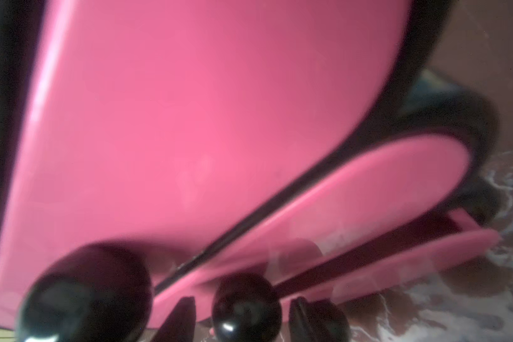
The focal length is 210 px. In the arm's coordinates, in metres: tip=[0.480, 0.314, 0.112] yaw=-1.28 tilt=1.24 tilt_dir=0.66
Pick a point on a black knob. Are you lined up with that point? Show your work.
Black knob: at (246, 316)
Where the gripper would land if lowered straight down: (241, 307)
Offset right in the image ≈ 0.009 m
Offset up in the image ≈ -0.005 m
Image right, in the arm's axes = (cos(yaw), sin(yaw)) = (cos(-1.28), sin(-1.28)) = (0.287, -0.958)
Image up, in the arm's axes = (-sin(yaw), cos(yaw)) = (0.958, 0.287)
Move = offset right × image right + offset up × image up = 0.009 × (0.287, -0.958) + (-0.005) × (0.958, 0.287) = (-0.002, -0.010) m
New position = tip + move = (0.480, 0.314) + (-0.002, -0.010) = (0.478, 0.304) m
Length of the move = √((-0.002)² + (-0.010)²) = 0.010 m
Lined up (within 0.02 m)? 0.010 < 0.02, so yes
